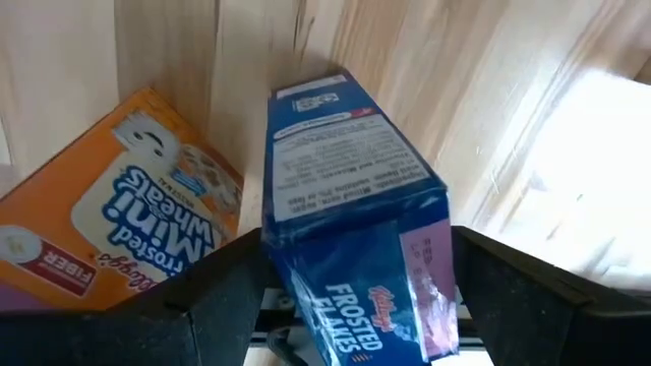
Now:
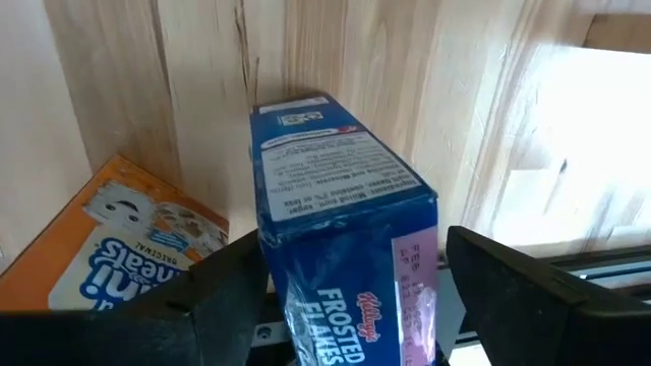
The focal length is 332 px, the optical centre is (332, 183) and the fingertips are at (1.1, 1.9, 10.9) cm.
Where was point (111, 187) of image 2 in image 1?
[140, 116]
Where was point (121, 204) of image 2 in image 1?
[148, 136]
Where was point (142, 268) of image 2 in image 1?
[162, 204]
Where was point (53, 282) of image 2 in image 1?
[78, 196]
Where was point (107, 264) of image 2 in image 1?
[130, 192]
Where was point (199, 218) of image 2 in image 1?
[218, 168]
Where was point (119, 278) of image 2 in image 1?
[140, 208]
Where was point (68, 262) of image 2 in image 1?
[93, 180]
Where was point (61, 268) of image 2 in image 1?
[86, 184]
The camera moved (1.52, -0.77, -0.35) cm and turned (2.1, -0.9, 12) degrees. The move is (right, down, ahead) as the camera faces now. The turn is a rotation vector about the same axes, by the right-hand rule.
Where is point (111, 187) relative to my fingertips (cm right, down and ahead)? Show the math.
In image 1: (140, 116)
Lens distortion: small
With the camera's turn undone = (140, 116) rotated by (-2.1, 0.9, -12) degrees = (139, 169)
Shift in x = 139 - 111 = 28 px
Pixels from centre = 139 - 332 = -193 px
Depth = (focal length * move right - pixels from centre * move ahead) / shift = (332 * 1.52 - (-193) * (-0.35)) / 28 = (504.64 - 67.55) / 28 = 437.09 / 28 = 15.6 cm
Right of the camera = (x - centre x) * depth / focal length = (111 - 332) * 15.6 / 332 = -10.4 cm
Down from the camera = (y - centre y) * depth / focal length = (187 - 183) * 15.6 / 332 = 0.2 cm
Offset = (right, down, depth) - fingertips = (-10.4, 0.2, 15.6) - (1.1, 1.9, 10.9) = (-11.5, -1.7, 4.7) cm
Between the fingers? no
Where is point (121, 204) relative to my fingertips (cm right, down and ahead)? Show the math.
In image 1: (148, 136)
Lens distortion: small
With the camera's turn undone = (148, 136) rotated by (-2.1, 0.9, -12) degrees = (151, 187)
Shift in x = 151 - 121 = 30 px
Pixels from centre = 151 - 332 = -181 px
Depth = (focal length * move right - pixels from centre * move ahead) / shift = (332 * 1.52 - (-181) * (-0.35)) / 30 = (504.64 - 63.35) / 30 = 441.29 / 30 = 14.7 cm
Right of the camera = (x - centre x) * depth / focal length = (121 - 332) * 14.7 / 332 = -9.3 cm
Down from the camera = (y - centre y) * depth / focal length = (204 - 183) * 14.7 / 332 = 0.9 cm
Offset = (right, down, depth) - fingertips = (-9.3, 0.9, 14.7) - (1.1, 1.9, 10.9) = (-10.4, -1.0, 3.8) cm
Between the fingers? no
